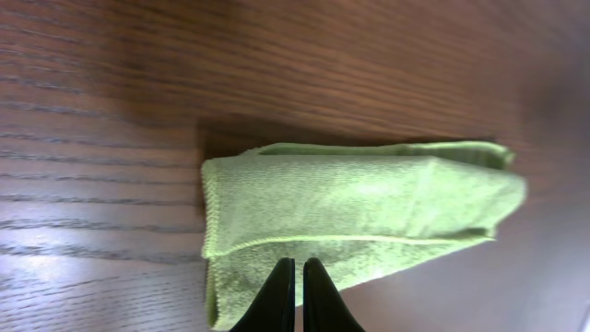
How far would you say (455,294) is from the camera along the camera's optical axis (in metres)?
0.365

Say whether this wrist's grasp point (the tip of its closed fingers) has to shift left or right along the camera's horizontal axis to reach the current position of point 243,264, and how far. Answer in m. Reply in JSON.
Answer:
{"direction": "left", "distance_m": 0.031}

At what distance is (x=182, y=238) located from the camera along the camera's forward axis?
0.574ft

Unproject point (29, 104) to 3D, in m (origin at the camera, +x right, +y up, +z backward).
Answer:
(-0.114, 0.026, -0.126)

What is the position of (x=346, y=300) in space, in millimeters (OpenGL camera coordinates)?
(43, -118, -263)

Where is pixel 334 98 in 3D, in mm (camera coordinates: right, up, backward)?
(25, 46, -201)

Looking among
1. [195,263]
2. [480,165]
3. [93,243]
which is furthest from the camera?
[480,165]

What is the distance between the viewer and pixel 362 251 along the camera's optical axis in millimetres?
238

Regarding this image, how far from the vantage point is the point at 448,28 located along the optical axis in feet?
0.776

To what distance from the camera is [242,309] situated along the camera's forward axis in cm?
18.3

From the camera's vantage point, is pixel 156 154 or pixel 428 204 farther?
pixel 428 204

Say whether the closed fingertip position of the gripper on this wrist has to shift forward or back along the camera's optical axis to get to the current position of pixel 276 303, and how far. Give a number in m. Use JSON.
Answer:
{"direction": "back", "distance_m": 0.031}

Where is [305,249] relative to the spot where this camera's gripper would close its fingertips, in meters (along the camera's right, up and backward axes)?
(0.007, -0.024, -0.114)

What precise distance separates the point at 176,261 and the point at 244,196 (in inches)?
2.38

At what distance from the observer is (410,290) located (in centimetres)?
31.1

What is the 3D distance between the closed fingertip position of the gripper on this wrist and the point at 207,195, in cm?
7.4

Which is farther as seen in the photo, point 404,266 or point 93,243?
point 404,266

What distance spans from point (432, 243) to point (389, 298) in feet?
0.230

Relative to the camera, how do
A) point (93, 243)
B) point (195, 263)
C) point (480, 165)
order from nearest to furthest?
point (93, 243)
point (195, 263)
point (480, 165)

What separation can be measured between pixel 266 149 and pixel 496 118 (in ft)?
0.845

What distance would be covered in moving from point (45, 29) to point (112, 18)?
2.5cm

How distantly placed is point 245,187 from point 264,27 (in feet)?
0.293

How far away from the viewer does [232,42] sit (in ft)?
0.524

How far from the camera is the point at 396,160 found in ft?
0.734

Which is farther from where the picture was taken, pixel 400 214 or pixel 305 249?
pixel 400 214

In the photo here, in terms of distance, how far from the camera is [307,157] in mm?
186

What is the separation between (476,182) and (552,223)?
31.9 cm
